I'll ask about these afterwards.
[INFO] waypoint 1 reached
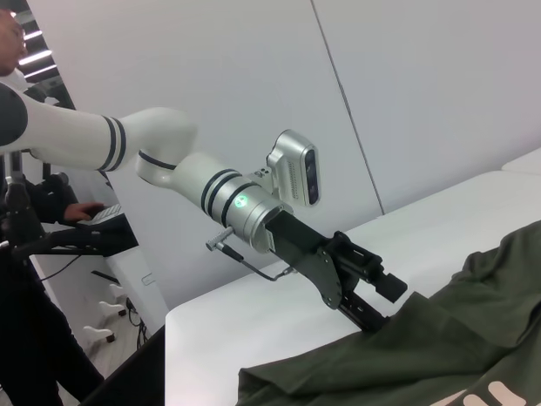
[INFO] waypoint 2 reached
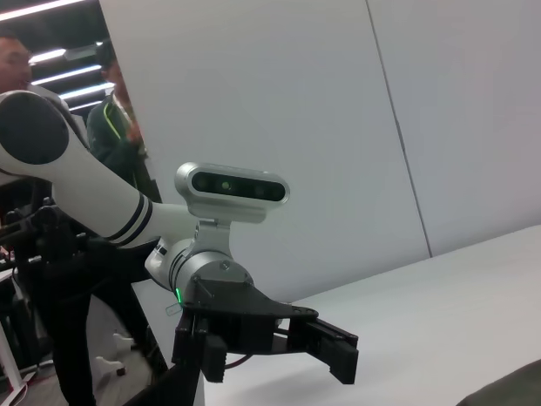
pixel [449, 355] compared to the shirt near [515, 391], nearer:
The shirt near [515, 391]
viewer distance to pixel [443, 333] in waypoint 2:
56.1 cm
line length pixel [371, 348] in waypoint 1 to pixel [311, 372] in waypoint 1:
5.8 cm
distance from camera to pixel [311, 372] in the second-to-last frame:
47.0 cm
